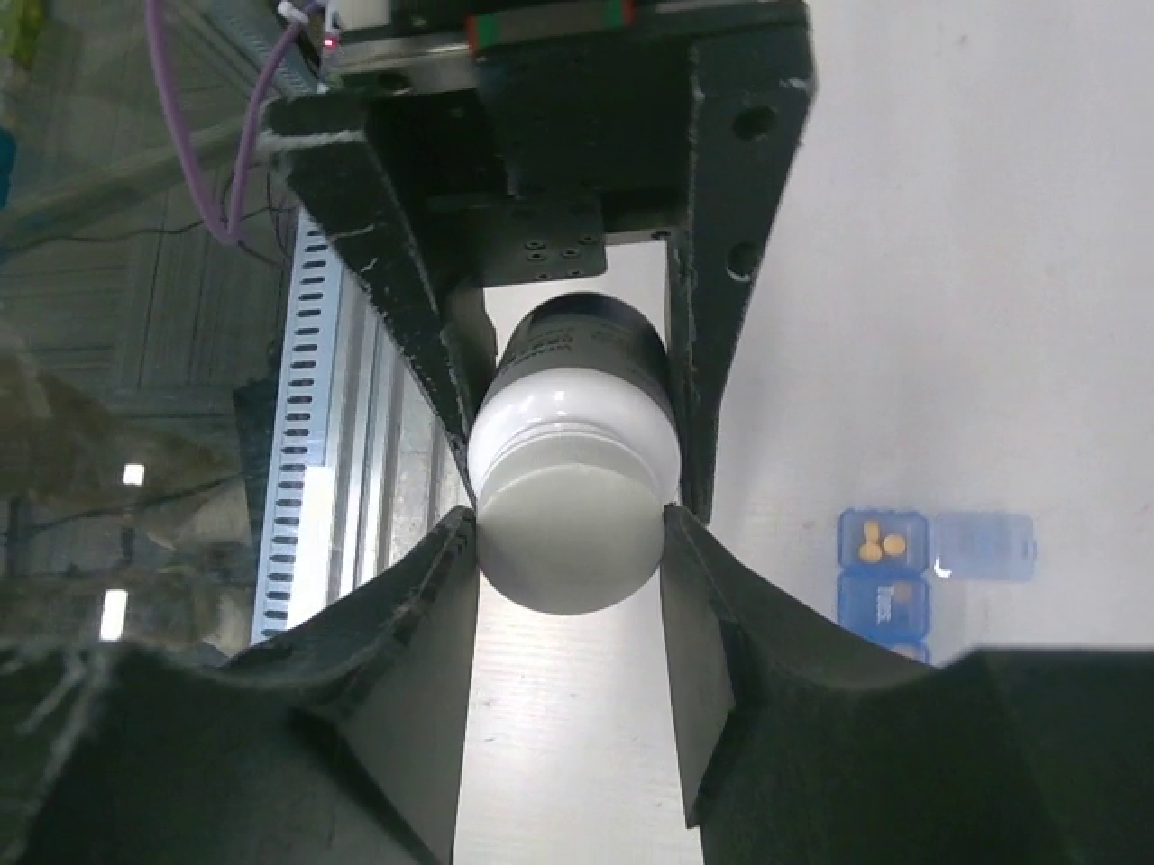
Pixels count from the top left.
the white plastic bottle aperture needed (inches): 1.9
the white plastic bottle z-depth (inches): 5.3
